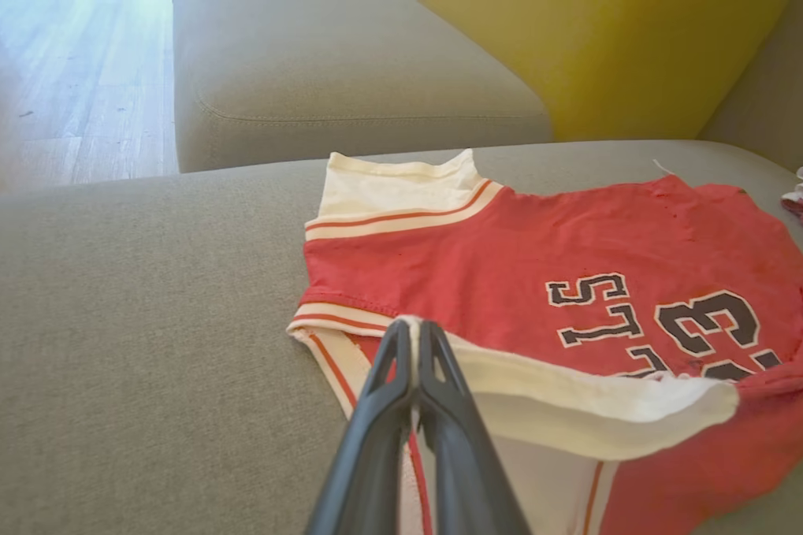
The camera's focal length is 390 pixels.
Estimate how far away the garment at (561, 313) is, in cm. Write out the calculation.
True size ≈ 35.7 cm
Opposite edges: (362, 161), (779, 479)
Size in the image = √((779 - 362)² + (479 - 161)²) = 524 px
Distance = focal length · true size / size in the image = 390 · 35.7 / 524 = 26.6 cm
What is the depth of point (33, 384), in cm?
17.3
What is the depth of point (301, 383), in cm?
19.2
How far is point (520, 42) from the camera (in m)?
0.732
